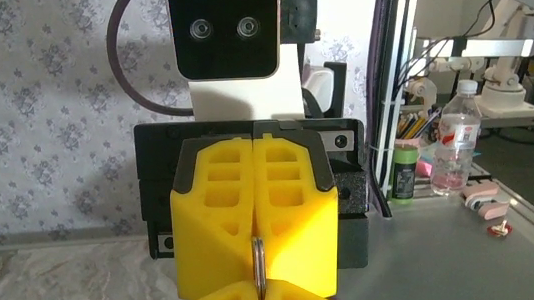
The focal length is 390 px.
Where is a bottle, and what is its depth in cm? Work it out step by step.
Pixel: (459, 127)
Opposite edges: (449, 193), (466, 80)
Size in the image = sqrt((466 - 449)^2 + (193 - 80)^2) = 114 px
Physical size: about 22.6 cm
Distance from the camera = focal length * physical size / size in the image = 390 * 22.6 / 114 = 77.3 cm
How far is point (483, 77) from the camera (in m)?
1.19
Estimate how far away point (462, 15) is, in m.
2.89
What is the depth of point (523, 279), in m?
0.57
